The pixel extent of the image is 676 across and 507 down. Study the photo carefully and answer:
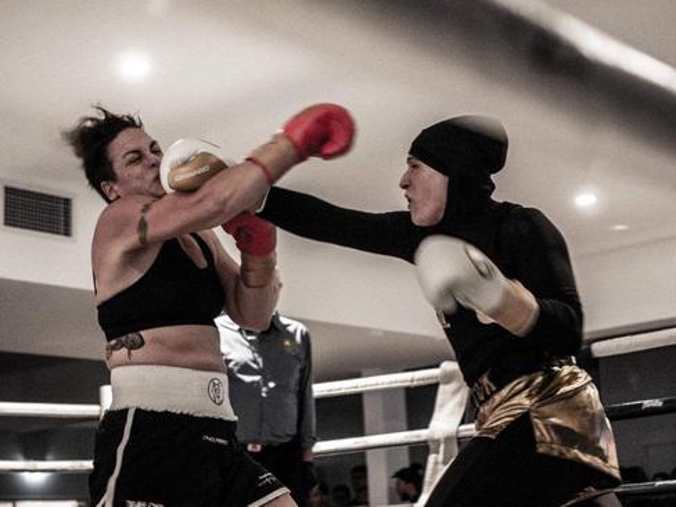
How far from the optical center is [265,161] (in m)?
1.66

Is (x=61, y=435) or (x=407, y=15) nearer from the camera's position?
(x=407, y=15)

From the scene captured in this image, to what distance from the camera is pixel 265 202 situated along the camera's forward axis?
183 centimetres

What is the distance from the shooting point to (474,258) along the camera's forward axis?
119cm

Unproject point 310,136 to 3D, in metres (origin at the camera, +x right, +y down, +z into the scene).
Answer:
(-0.04, -0.16, 1.62)

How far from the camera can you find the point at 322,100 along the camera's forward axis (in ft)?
16.0

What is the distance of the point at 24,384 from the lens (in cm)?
977

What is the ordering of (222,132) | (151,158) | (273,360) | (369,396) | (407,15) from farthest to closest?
(369,396), (222,132), (273,360), (151,158), (407,15)

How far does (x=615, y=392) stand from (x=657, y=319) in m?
1.87

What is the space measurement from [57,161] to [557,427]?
4200 millimetres

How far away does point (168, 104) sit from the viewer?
485 cm

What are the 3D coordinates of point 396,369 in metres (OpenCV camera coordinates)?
(0.46, 0.90, 9.11)

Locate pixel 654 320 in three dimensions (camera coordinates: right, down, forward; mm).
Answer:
(1993, 423, 7321)

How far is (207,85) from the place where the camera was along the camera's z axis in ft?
15.2

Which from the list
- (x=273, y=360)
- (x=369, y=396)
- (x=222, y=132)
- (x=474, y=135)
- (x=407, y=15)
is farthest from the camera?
(x=369, y=396)

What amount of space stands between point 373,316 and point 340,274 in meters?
0.41

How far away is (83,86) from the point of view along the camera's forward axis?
4599mm

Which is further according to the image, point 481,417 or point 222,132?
point 222,132

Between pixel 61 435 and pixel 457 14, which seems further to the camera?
pixel 61 435

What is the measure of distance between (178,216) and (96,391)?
842cm

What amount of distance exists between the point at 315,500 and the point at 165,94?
6.30 ft

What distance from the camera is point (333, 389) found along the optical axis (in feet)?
12.7

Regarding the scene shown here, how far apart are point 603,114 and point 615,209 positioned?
4.70 metres
